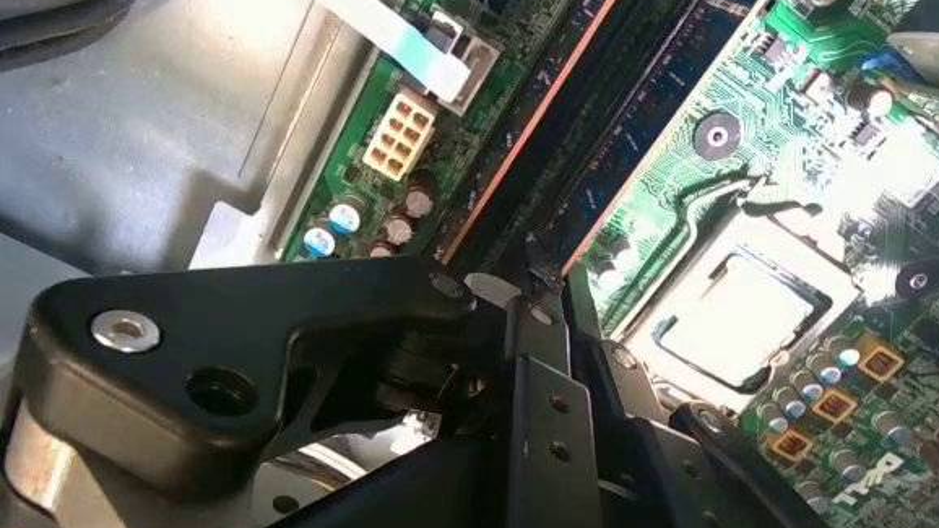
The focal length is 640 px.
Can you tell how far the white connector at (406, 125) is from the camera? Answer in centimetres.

14.8 cm from the camera.

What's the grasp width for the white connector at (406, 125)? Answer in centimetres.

The white connector at (406, 125): about 1.1 cm.

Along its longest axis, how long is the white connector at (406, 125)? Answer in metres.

It comes to about 0.020 m.

